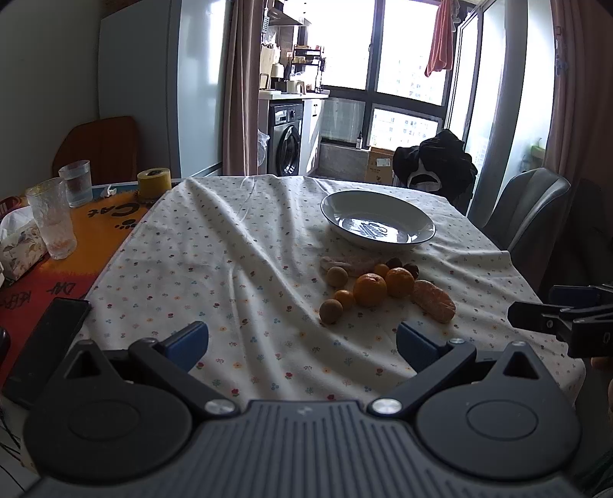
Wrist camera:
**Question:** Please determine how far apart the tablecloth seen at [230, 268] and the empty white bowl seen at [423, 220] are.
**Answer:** I'd say 353 mm.

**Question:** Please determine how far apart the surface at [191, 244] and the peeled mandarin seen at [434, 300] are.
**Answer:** I'd say 356 mm.

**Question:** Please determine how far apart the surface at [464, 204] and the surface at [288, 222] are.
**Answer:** I'd say 1238 mm.

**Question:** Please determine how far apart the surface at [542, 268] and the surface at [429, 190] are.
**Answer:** I'd say 737 mm.

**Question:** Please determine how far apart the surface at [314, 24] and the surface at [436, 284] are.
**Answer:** I'd say 3127 mm.

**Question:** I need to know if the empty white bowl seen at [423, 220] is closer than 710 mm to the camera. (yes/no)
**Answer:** Yes

